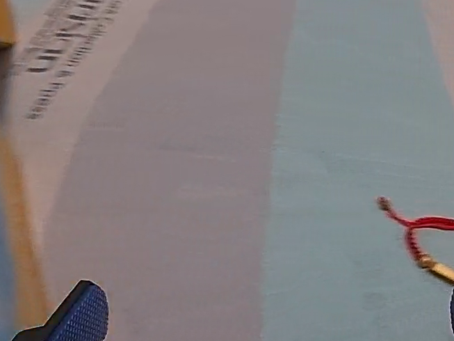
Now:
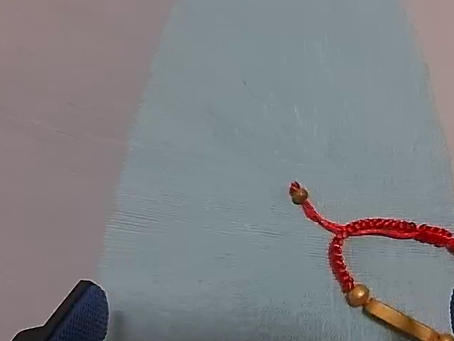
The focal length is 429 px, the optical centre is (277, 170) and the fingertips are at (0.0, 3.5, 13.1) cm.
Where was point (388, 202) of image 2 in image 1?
[438, 208]
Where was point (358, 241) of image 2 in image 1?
[424, 232]
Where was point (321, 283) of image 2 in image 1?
[402, 255]
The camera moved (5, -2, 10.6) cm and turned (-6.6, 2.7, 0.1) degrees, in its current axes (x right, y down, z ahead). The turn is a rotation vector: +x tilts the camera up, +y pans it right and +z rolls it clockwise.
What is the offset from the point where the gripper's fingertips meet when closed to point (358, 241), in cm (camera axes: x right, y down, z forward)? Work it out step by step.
In image 1: (424, 232)
Lens distortion: small
With the camera's turn undone = (424, 232) rotated by (6.6, -2.7, -0.1) degrees = (400, 181)
Parallax in y = 181 − 241 = -60 px
Pixels from centre = 181 − 170 = 11 px
Depth = (focal length × move down − pixels from centre × move ahead) / parallax = (429 × (-2) − 11 × 10.6) / (-60) = (-858 − 116.6) / (-60) = -974.6 / (-60) = 16.2 cm
Right of the camera = (x − centre x) × depth / focal length = (358 − 277) × 16.2 / 429 = 3.1 cm
Down from the camera = (y − centre y) × depth / focal length = (241 − 170) × 16.2 / 429 = 2.7 cm
Offset = (right, down, depth) − fingertips = (3.1, 2.7, 16.2) − (0.0, 3.5, 13.1) = (3.1, -0.8, 3.1) cm
Between the fingers? no
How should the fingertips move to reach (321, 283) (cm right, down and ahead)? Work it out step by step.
In image 1: (402, 255)
Lens distortion: small
With the camera's turn undone = (402, 255) rotated by (6.6, -2.7, -0.1) degrees = (379, 204)
Parallax in y = 204 − 283 = -79 px
Pixels from centre = 204 − 170 = 34 px
Depth = (focal length × move down − pixels from centre × move ahead) / parallax = (429 × (-2) − 34 × 10.6) / (-79) = (-858 − 360.4) / (-79) = -1218.4 / (-79) = 15.4 cm
Right of the camera = (x − centre x) × depth / focal length = (321 − 277) × 15.4 / 429 = 1.6 cm
Down from the camera = (y − centre y) × depth / focal length = (283 − 170) × 15.4 / 429 = 4.1 cm
Offset = (right, down, depth) − fingertips = (1.6, 4.1, 15.4) − (0.0, 3.5, 13.1) = (1.6, 0.6, 2.3) cm
Between the fingers? no
